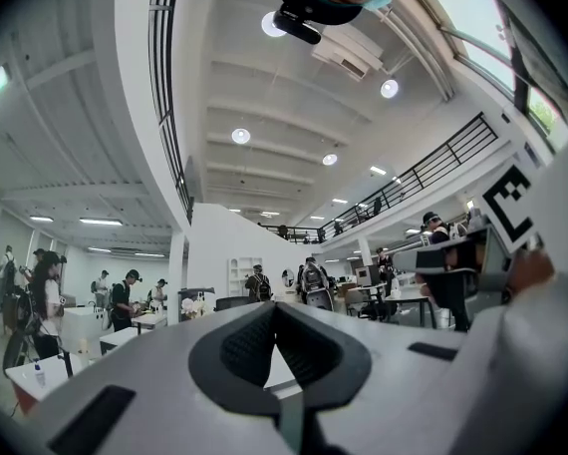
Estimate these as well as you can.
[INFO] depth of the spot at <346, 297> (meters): 2.94
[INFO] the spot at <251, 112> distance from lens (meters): 4.21
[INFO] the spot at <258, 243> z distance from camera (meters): 4.76
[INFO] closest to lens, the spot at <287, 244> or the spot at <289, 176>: spot at <287, 244>
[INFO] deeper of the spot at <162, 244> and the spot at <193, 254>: spot at <162, 244>
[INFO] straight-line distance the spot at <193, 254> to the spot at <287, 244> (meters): 3.07
